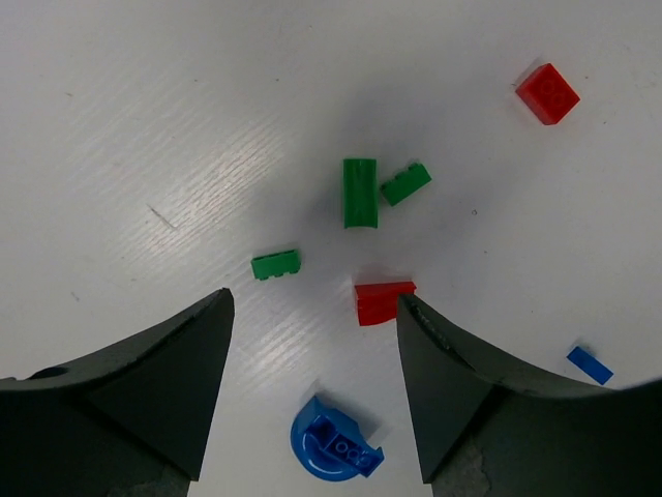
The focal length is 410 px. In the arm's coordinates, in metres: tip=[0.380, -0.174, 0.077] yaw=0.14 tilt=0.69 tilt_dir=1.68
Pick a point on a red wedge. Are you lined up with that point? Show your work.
Red wedge: at (385, 302)
Spot straight below the gripper: (315, 261)
Offset right in the image ~ 0.036 m
Offset up in the image ~ -0.019 m
Image right, in the arm's axes = (cos(yaw), sin(yaw)) = (cos(0.14), sin(0.14)) = (0.990, 0.140)
Image up, in the arm's axes = (-sin(yaw), cos(yaw)) = (-0.140, 0.990)
Move = offset right * image right + offset up * image up = 0.036 * (0.990, 0.140) + (-0.019) * (-0.140, 0.990) = (0.038, -0.014) m
Goal = tip + move = (0.380, -0.174) + (0.038, -0.014) = (0.418, -0.188) m
Distance to move = sqrt(0.038**2 + (-0.014)**2) = 0.040 m
Lined up (within 0.02 m)? 0.040 >= 0.02, so no
